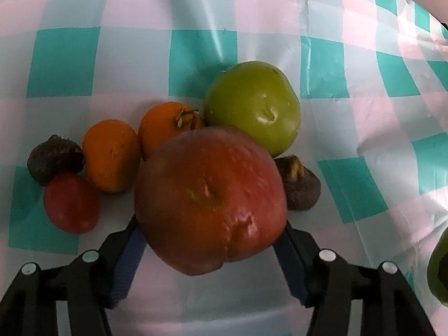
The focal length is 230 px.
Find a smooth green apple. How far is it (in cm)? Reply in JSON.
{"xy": [253, 106], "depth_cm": 11.5}
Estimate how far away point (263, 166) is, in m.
0.084
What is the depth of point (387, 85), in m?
0.185
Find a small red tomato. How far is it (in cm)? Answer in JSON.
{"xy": [72, 204], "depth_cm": 10.1}
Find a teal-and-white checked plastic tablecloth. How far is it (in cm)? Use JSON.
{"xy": [63, 59], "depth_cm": 13.5}
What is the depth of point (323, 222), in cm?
13.4
